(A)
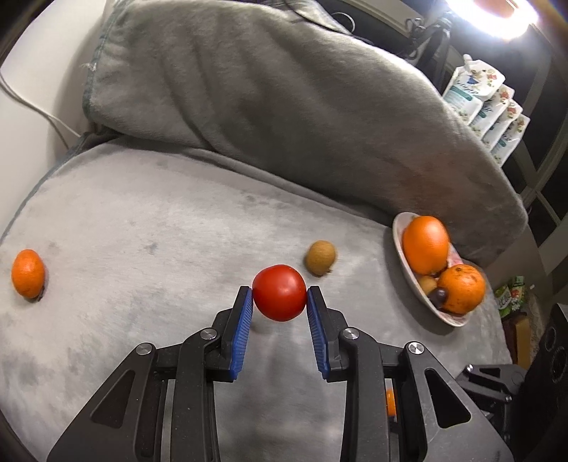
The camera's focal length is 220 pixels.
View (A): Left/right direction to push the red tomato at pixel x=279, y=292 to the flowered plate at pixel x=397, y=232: right.
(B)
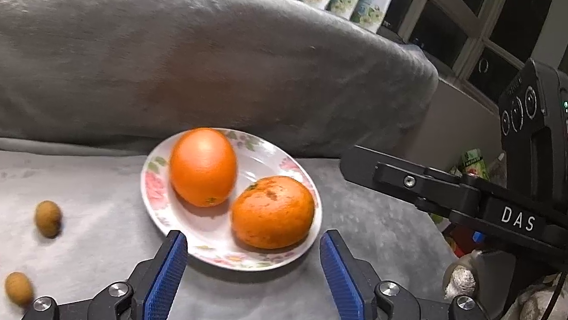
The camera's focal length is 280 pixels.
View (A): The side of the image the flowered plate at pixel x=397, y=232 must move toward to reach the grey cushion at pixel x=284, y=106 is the left.
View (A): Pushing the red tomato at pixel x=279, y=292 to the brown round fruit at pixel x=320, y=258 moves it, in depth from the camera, farther
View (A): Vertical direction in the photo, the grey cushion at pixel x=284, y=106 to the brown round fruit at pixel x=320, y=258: down.
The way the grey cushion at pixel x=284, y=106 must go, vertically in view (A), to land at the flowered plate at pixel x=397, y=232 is down.
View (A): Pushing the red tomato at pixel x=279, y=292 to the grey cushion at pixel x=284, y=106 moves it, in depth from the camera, farther
